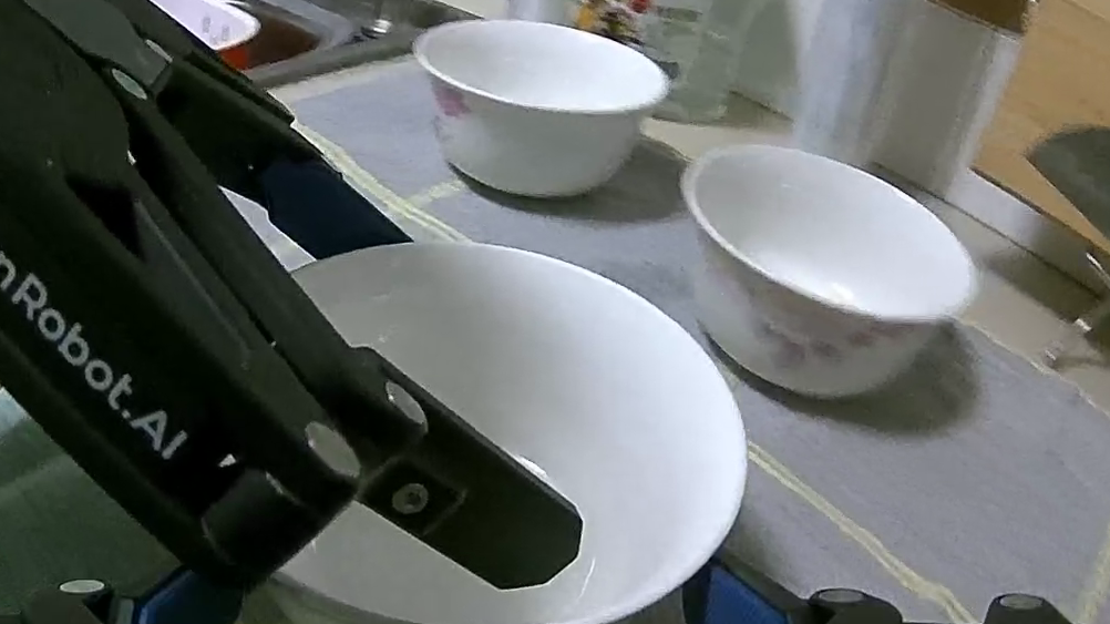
Ignore everything else; how wide is the big white bowl at x=514, y=122? No need to be exact.
Answer: approximately 3 in
How far apart are the plain white bowl at x=779, y=216 and the big white bowl at x=514, y=122 in real space, point to point? No need to be exact.
Answer: approximately 4 in
